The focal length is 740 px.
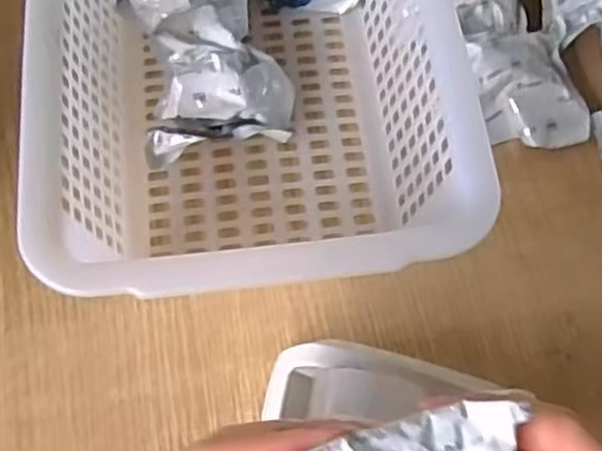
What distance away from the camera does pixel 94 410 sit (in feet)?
1.164

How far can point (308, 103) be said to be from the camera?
0.418 meters

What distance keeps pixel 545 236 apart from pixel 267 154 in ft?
0.504

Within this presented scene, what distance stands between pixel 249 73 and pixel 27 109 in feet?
0.383

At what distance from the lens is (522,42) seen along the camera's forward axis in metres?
0.409

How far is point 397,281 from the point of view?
382 mm

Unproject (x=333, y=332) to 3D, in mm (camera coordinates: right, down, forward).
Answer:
(16, 53, 371)

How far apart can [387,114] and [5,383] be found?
9.23 inches

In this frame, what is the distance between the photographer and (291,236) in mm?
388

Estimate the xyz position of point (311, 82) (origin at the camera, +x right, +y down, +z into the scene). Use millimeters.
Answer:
(6, -83, 425)

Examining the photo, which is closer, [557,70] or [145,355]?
[145,355]

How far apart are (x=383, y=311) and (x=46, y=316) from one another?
0.550 feet

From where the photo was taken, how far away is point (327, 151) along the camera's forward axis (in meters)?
0.406

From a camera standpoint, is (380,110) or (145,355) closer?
(145,355)

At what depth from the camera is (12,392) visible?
357mm

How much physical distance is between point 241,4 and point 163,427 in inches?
9.29

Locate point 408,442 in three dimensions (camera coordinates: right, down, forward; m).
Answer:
(0.031, 0.063, 0.220)

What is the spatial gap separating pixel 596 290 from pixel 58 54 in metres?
0.288

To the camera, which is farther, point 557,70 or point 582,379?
point 557,70

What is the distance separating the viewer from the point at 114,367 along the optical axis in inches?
14.29

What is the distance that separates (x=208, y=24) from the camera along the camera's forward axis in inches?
15.10
